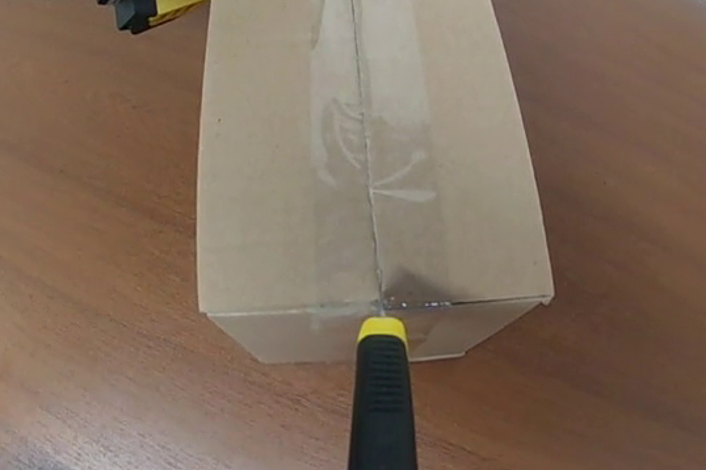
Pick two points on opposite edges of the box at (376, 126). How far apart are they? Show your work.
Real size ≈ 12.0 cm
Endpoints: (200, 131), (522, 122)
Apparent size = √((522 - 200)² + (131 - 122)²) = 322 px
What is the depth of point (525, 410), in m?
0.348
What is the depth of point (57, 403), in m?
0.312
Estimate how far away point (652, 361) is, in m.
0.368
